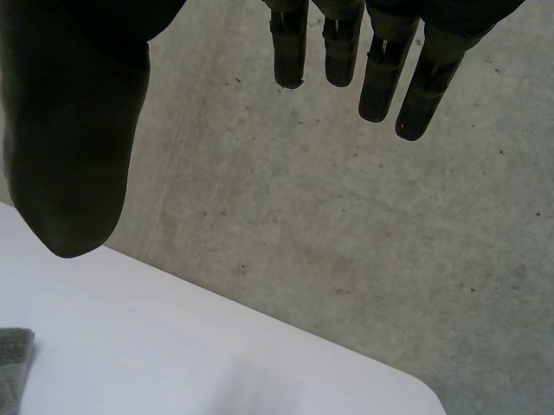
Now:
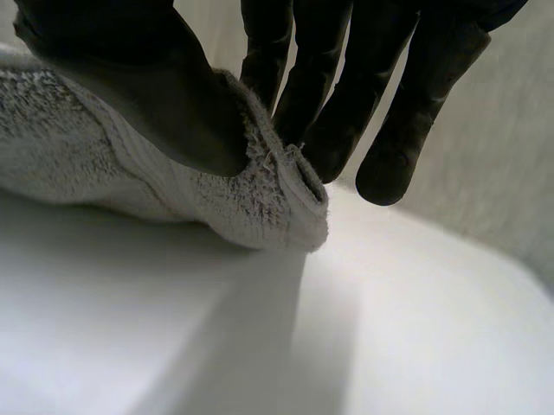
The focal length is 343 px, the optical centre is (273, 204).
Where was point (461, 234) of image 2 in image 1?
[381, 360]
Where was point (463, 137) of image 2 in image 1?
[374, 280]
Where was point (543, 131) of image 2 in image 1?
[432, 277]
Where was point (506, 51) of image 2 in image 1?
[399, 217]
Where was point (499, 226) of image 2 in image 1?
[409, 351]
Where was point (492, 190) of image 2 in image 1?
[401, 323]
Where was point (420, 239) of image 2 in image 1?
[345, 375]
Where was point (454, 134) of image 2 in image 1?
[367, 278]
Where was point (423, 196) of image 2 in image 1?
[347, 328]
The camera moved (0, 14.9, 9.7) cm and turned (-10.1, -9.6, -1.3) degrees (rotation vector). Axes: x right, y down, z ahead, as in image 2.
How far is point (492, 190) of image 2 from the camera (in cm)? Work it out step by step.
Match in image 1: (401, 323)
Lens distortion: small
With the camera's turn undone = (401, 323) rotated by (10.1, 9.6, 1.3) degrees = (461, 269)
Shift in y = 269 - 190 = 79 px
Pixels from centre = 269 - 204 = 65 px
Depth = (focal length * move down - pixels from centre * move ahead) / shift = (343 * 14.9 - 65 * 9.7) / 79 = (5110.7 - 630.5) / 79 = 4480.2 / 79 = 56.7 cm
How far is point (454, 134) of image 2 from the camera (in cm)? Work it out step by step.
Match in image 1: (367, 278)
Lens distortion: small
With the camera's turn undone = (367, 278) rotated by (10.1, 9.6, 1.3) degrees = (428, 222)
Shift in y = 222 - 134 = 88 px
Pixels from centre = 222 - 204 = 18 px
Depth = (focal length * move down - pixels from centre * move ahead) / shift = (343 * 14.9 - 18 * 9.7) / 88 = (5110.7 - 174.6) / 88 = 4936.1 / 88 = 56.1 cm
